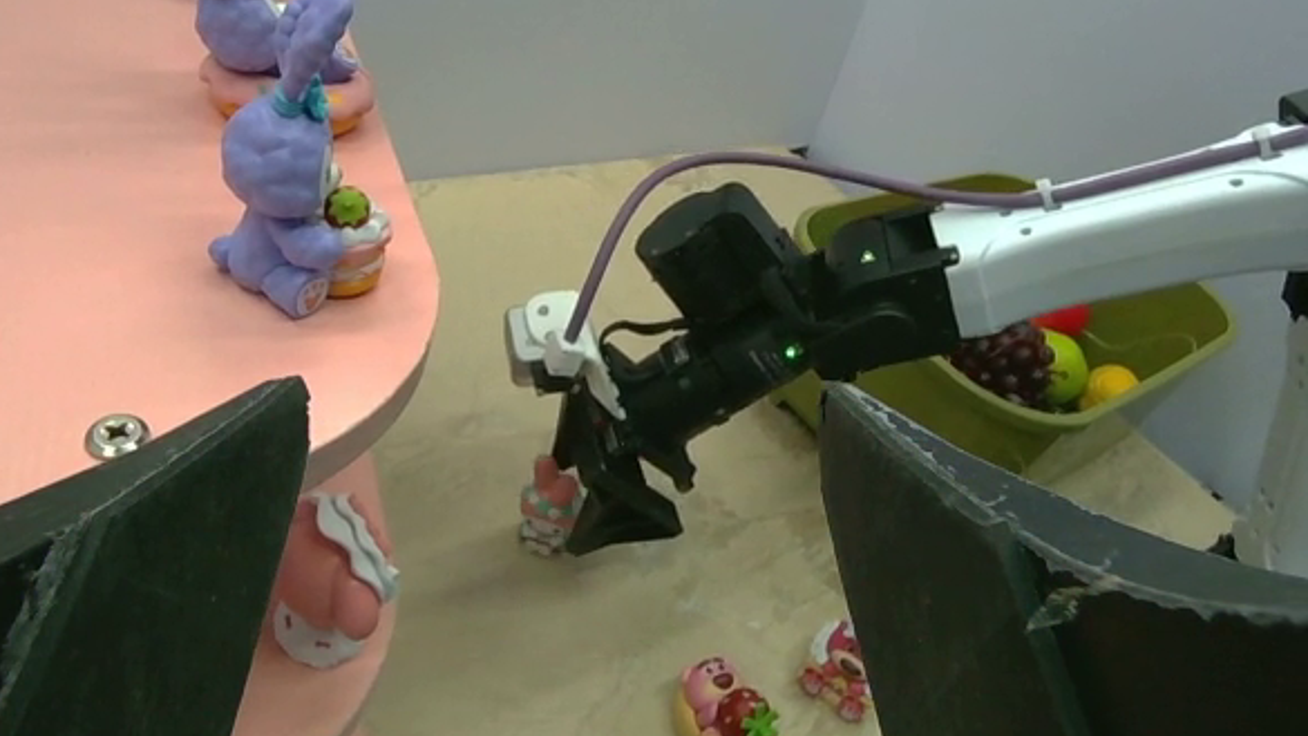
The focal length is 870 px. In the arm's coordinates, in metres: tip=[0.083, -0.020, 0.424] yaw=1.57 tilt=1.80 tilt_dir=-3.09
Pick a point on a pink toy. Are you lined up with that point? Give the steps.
Pink toy: at (336, 580)
Spot straight below the gripper: (503, 627)
Gap right in the image ≈ -0.051 m
Gap up in the image ≈ 0.077 m
Image right, in the arm's axes = (cos(yaw), sin(yaw)) = (cos(1.57), sin(1.57)) = (0.001, 1.000)
Image up, in the arm's axes = (-sin(yaw), cos(yaw)) = (-1.000, 0.001)
Move = gap right × image right + gap up × image up = -0.051 × (0.001, 1.000) + 0.077 × (-1.000, 0.001) = (-0.077, -0.051) m
Goal = tip + move = (0.083, -0.020) + (-0.077, -0.051) = (0.006, -0.071) m
Distance to move = √((-0.077)² + (-0.051)²) = 0.092 m
Lined up (within 0.02 m)? 0.092 ≥ 0.02, so no
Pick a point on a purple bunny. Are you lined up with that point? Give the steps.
Purple bunny: at (282, 256)
Spot straight below the gripper: (503, 627)
Gap right in the image ≈ -0.072 m
Gap up in the image ≈ 0.088 m
Image right, in the arm's axes = (cos(yaw), sin(yaw)) = (cos(1.57), sin(1.57)) = (0.001, 1.000)
Image up, in the arm's axes = (-sin(yaw), cos(yaw)) = (-1.000, 0.001)
Move = gap right × image right + gap up × image up = -0.072 × (0.001, 1.000) + 0.088 × (-1.000, 0.001) = (-0.088, -0.072) m
Goal = tip + move = (0.083, -0.020) + (-0.088, -0.072) = (-0.005, -0.092) m
Distance to move = √((-0.088)² + (-0.072)²) = 0.114 m
Lined up (within 0.02 m)? 0.114 ≥ 0.02, so no
